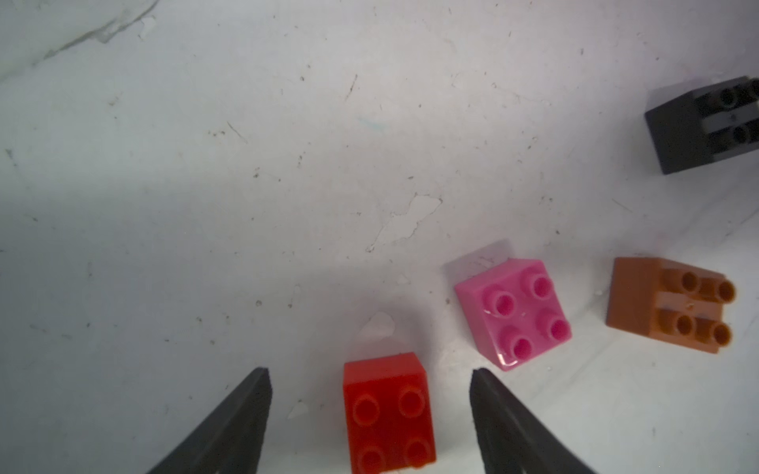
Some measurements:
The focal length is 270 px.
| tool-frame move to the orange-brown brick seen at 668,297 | Right: 0.119 meters, up: 0.018 meters and forward: 0.023 meters |
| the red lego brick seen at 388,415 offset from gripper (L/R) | Right: 0.005 meters |
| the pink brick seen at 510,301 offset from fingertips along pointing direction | 0.016 meters |
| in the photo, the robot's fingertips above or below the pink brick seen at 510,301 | Below |
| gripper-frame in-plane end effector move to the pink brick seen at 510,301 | Right: 0.052 meters and up: 0.021 meters |
